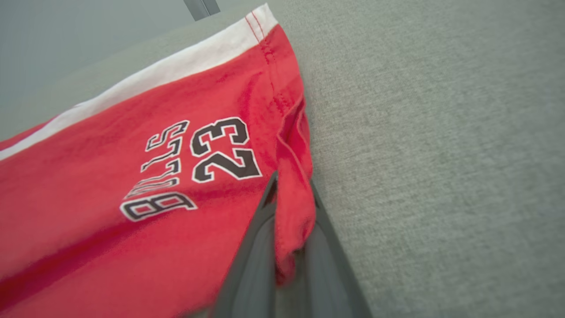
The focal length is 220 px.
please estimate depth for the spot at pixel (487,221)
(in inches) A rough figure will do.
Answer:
It's roughly 3 in from the lens.
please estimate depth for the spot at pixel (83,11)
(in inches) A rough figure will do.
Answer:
It's roughly 19 in from the lens.
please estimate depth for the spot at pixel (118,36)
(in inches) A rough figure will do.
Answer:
It's roughly 22 in from the lens.
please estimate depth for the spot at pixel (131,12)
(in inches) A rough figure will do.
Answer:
It's roughly 20 in from the lens.
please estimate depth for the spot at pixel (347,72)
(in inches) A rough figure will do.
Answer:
It's roughly 5 in from the lens.
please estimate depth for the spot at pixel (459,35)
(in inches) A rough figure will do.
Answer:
It's roughly 5 in from the lens.
